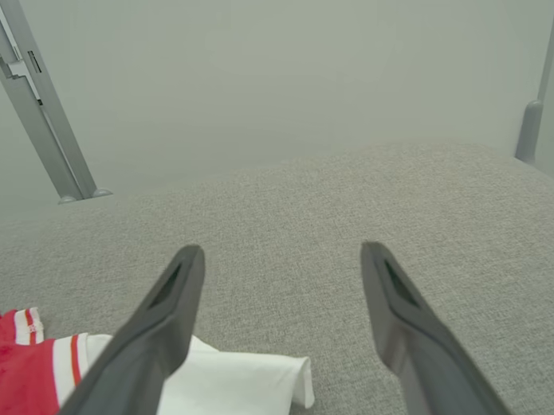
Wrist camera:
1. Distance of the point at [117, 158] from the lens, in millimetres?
739
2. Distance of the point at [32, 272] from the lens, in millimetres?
309
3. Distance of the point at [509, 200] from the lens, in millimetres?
328
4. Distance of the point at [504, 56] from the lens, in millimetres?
801
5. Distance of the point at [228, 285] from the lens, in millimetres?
267
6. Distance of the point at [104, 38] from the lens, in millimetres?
641
